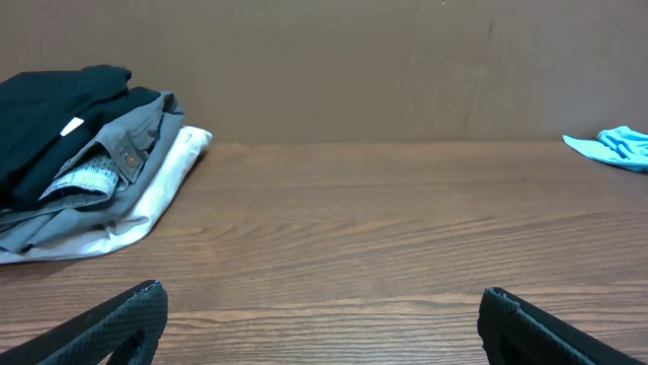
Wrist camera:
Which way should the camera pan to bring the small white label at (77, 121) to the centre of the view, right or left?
Left.

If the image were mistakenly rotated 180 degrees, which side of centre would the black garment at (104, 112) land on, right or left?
Right.

